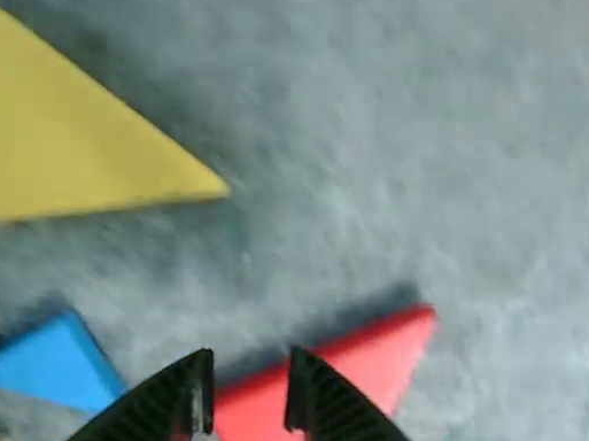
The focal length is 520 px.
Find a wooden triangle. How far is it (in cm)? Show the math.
Position in the image: (14, 136)
Endpoints: (26, 29), (49, 215)
Apparent size = √((49 - 26)² + (215 - 29)²) = 187 px
Real size ≈ 4.3 cm
Distance = focal length × real size / apparent size = 520 × 4.3 / 187 = 12.0 cm
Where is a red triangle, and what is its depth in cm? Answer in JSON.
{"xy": [377, 357], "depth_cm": 14.0}
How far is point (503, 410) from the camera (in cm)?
15.4
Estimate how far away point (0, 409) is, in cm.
15.5
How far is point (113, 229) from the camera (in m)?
0.14
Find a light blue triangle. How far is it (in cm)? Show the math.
Position in the image: (57, 365)
Endpoints: (25, 336), (73, 407)
Apparent size = √((73 - 25)² + (407 - 336)²) = 86 px
Real size ≈ 2.4 cm
Distance = focal length × real size / apparent size = 520 × 2.4 / 86 = 14.5 cm
